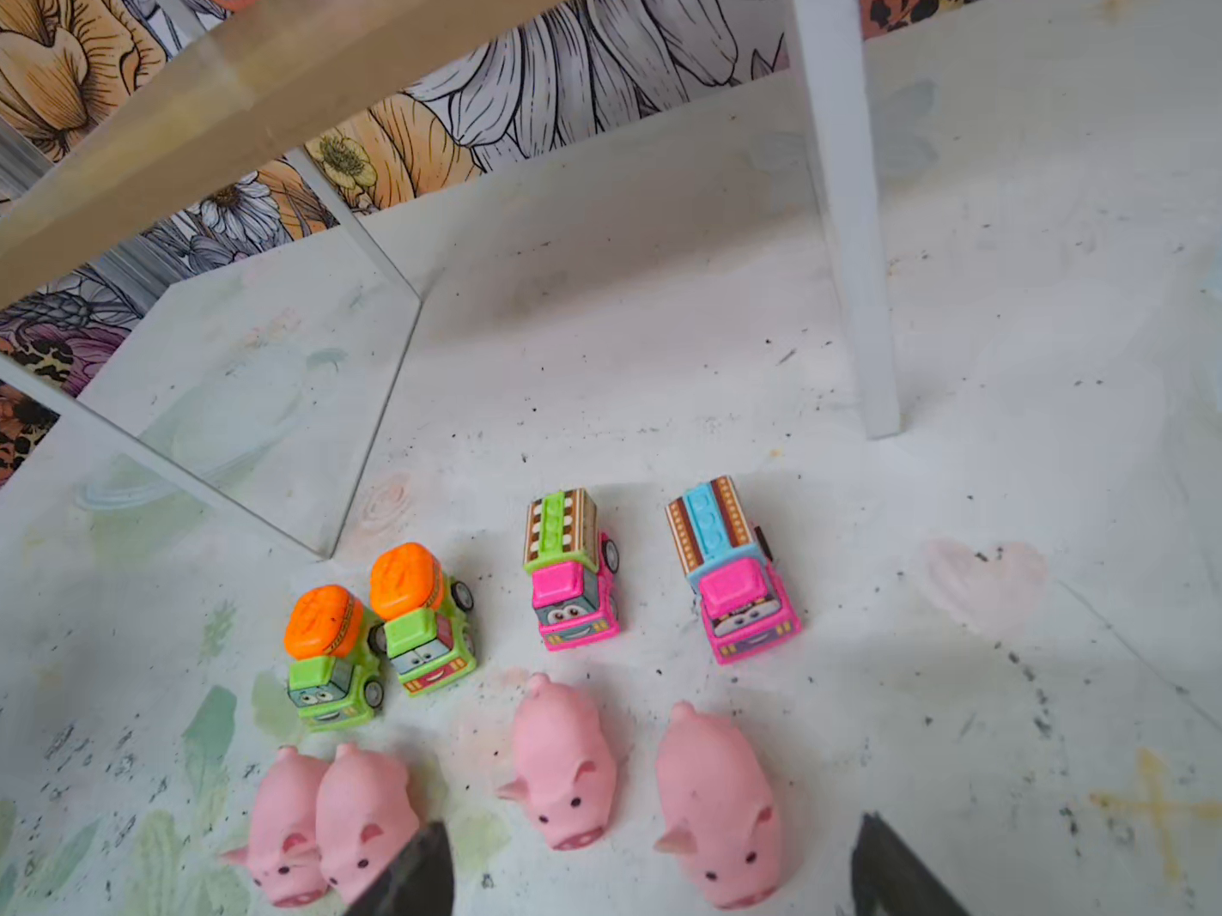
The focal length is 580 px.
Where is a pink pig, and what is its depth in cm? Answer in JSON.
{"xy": [561, 786], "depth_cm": 17.2}
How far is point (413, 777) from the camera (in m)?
0.221
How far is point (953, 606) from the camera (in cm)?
18.0
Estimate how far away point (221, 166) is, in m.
0.148
